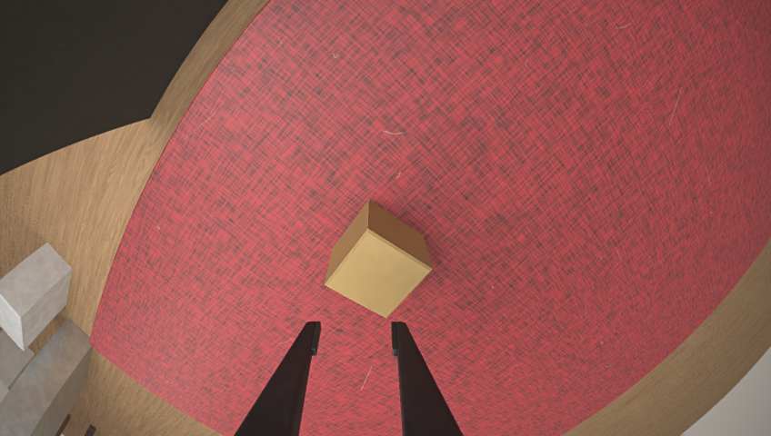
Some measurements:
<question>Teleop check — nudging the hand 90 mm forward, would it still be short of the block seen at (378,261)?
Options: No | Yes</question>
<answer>No</answer>
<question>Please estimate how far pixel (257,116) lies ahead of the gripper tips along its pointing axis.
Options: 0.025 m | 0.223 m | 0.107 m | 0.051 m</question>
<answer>0.107 m</answer>
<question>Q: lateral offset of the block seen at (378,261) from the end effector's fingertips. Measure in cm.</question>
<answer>Right 1.1 cm</answer>
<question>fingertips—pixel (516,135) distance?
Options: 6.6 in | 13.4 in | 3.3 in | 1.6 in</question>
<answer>6.6 in</answer>
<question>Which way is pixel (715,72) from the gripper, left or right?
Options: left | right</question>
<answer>right</answer>
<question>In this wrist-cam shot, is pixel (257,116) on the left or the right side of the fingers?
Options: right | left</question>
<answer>left</answer>
